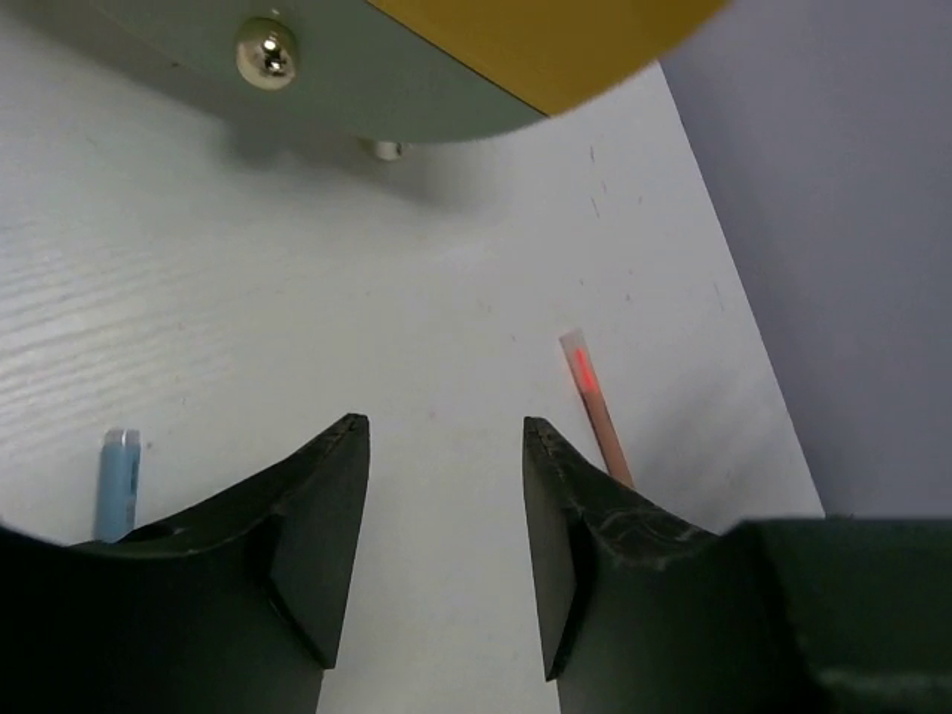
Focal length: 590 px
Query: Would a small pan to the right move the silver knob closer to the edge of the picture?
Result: yes
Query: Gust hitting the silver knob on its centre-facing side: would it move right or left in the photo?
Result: left
